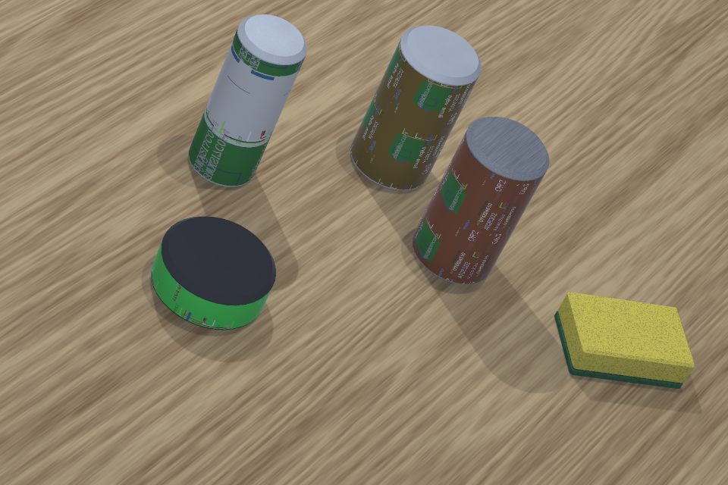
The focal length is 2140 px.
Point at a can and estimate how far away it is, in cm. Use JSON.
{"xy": [480, 200], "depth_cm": 157.1}
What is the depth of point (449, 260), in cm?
161.4
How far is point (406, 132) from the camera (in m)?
1.640
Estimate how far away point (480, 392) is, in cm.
156.0
